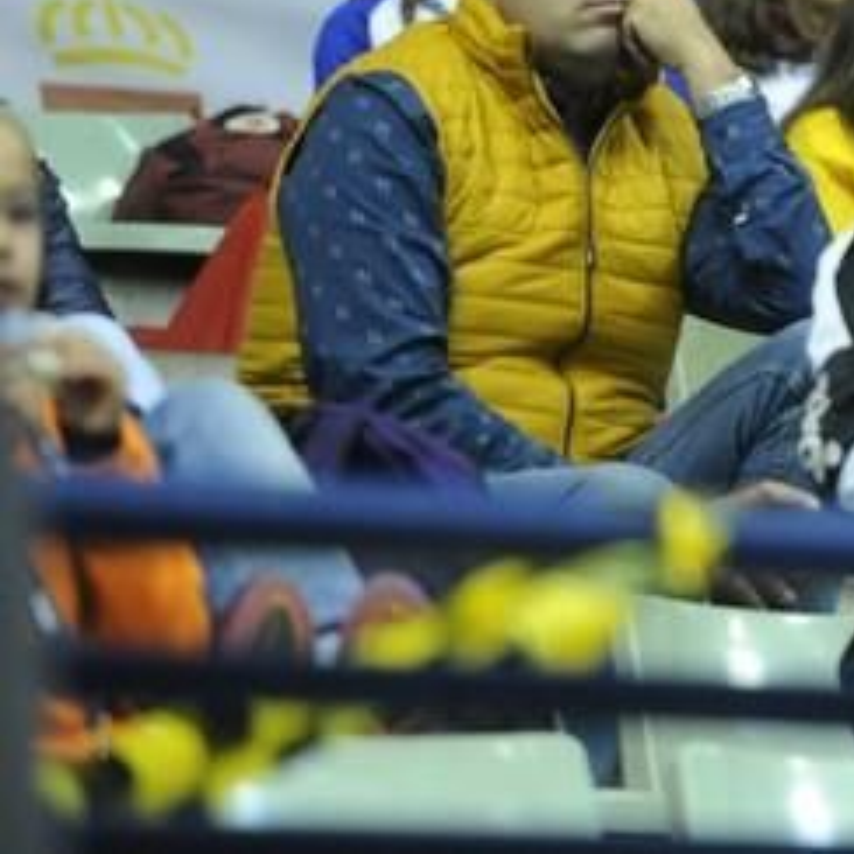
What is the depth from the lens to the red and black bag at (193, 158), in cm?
1336.7
